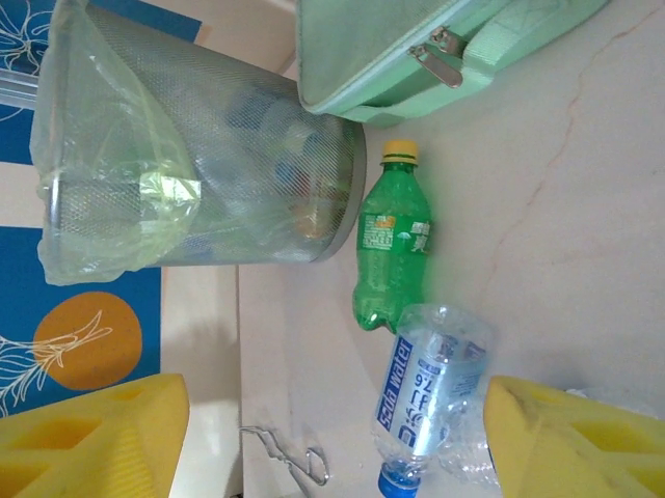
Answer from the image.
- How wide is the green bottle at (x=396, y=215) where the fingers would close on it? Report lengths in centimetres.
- 5.7 cm
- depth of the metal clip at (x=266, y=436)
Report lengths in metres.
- 0.623 m
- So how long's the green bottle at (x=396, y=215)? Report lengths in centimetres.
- 15.2 cm
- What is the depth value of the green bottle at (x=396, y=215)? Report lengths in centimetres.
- 32.4 cm
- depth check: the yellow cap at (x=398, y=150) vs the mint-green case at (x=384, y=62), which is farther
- The yellow cap
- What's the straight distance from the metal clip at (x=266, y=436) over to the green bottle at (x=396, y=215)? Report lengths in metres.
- 0.459 m
